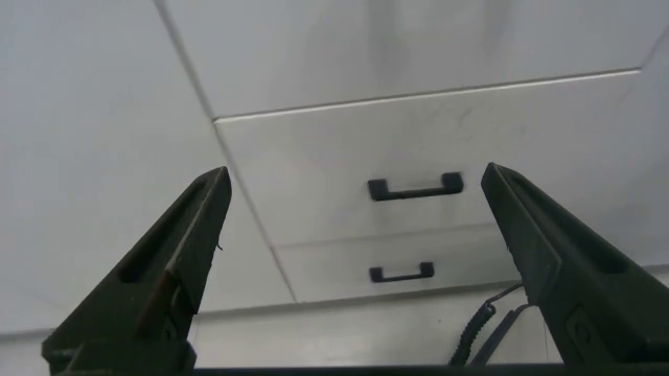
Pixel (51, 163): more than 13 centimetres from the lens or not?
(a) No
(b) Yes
(b) Yes
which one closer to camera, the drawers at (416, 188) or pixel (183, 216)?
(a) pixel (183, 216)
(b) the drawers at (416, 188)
(a) pixel (183, 216)
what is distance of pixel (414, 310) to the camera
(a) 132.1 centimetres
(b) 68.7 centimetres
(b) 68.7 centimetres
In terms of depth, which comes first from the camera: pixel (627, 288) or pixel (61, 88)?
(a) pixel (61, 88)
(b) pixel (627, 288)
(b) pixel (627, 288)
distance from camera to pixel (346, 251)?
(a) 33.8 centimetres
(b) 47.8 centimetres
(b) 47.8 centimetres
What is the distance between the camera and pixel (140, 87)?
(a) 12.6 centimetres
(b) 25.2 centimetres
(b) 25.2 centimetres
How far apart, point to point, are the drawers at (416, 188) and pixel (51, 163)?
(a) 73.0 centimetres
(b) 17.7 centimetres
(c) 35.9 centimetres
(c) 35.9 centimetres
